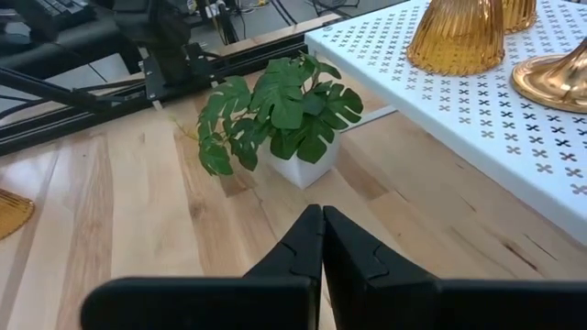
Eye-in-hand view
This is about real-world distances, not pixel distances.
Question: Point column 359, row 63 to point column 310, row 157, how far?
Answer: Close to 9 cm.

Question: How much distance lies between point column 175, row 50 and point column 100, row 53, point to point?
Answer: approx 36 cm

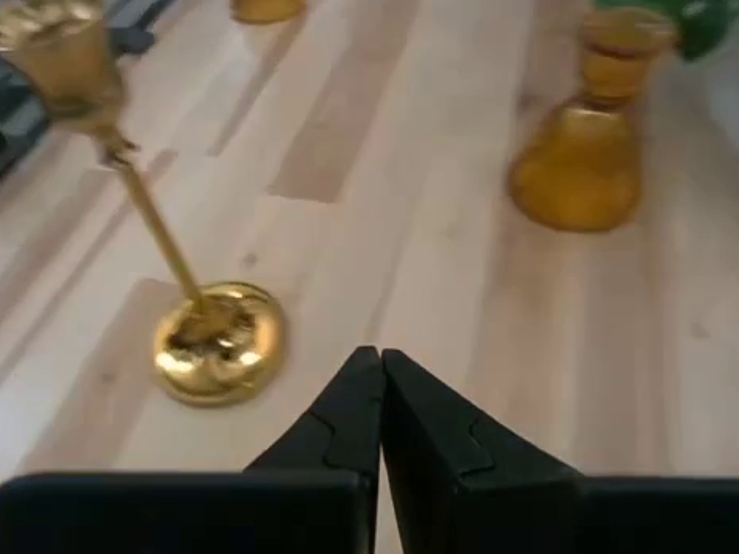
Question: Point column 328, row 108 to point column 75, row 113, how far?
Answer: Close to 24 cm.

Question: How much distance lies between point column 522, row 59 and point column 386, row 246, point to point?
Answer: approx 20 cm

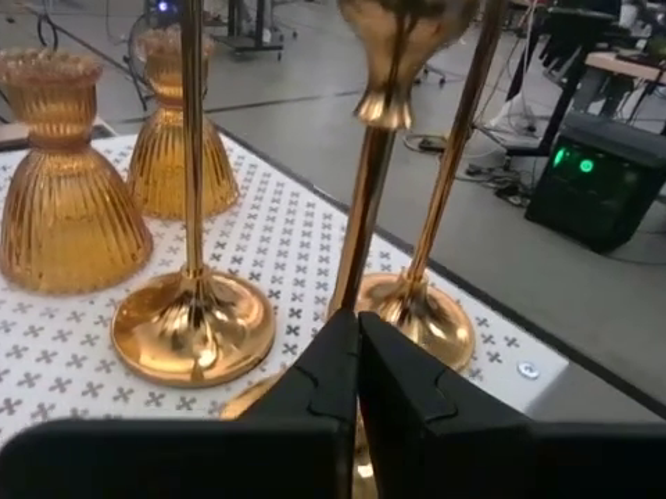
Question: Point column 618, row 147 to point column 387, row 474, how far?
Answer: Close to 257 cm.

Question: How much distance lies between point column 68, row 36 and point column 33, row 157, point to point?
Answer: approx 458 cm

